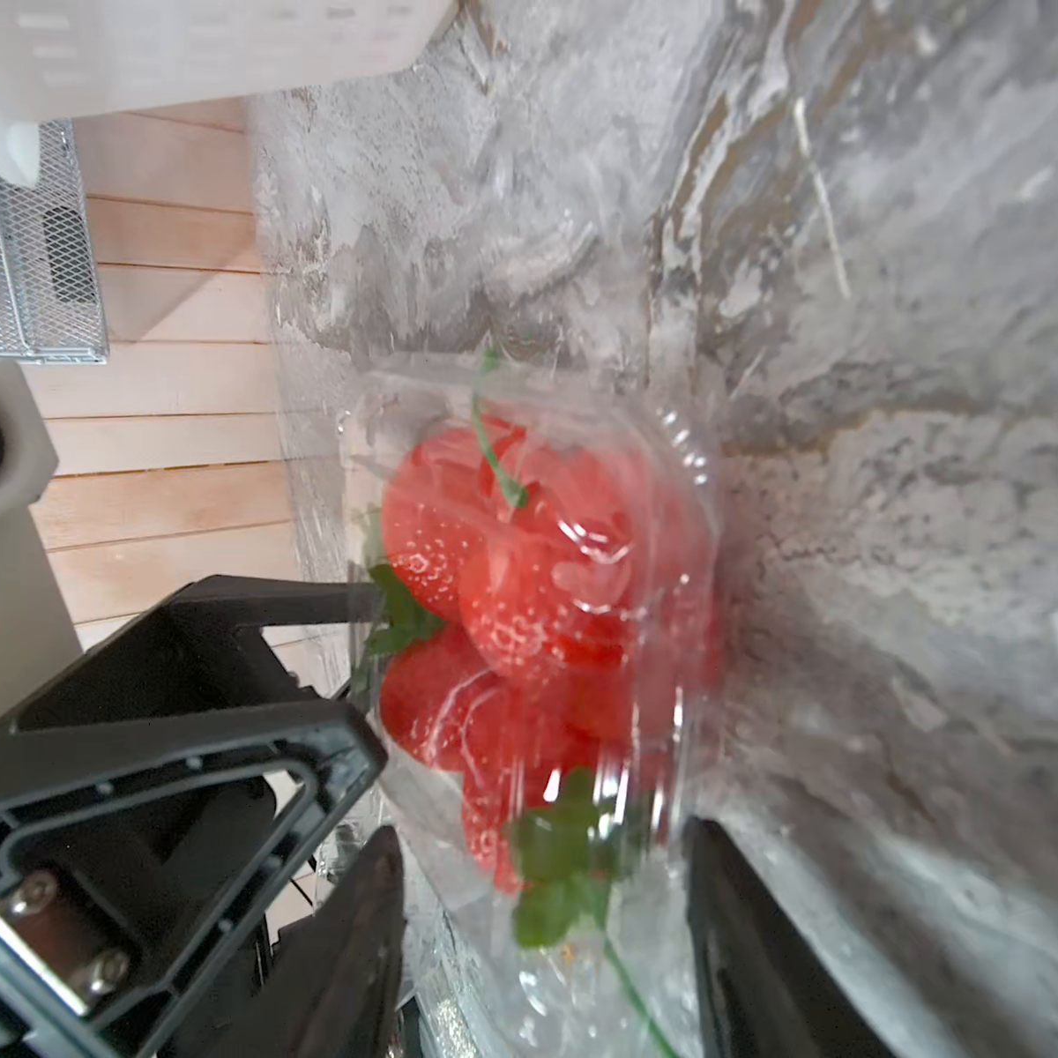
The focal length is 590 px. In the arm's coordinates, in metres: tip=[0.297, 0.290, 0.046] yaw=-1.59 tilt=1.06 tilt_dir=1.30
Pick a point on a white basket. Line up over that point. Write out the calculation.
White basket: pixel (23, 63)
Going straight down, the gripper lands at: (699, 792)
Gap right in the image: about -0.098 m
Gap up in the image: about 0.125 m
Image right, in the arm's axes = (cos(yaw), sin(yaw)) = (cos(-1.59), sin(-1.59)) = (-0.019, -1.000)
Image up, in the arm's axes = (-sin(yaw), cos(yaw)) = (1.000, -0.019)
Move = gap right * image right + gap up * image up = -0.098 * (-0.019, -1.000) + 0.125 * (1.000, -0.019) = (0.127, 0.096) m
Goal = tip + move = (0.297, 0.290) + (0.127, 0.096) = (0.424, 0.386) m
Length of the move = sqrt(0.127^2 + 0.096^2) = 0.159 m
Lined up to begin with (within 0.02 m)? 0.159 >= 0.02, so no
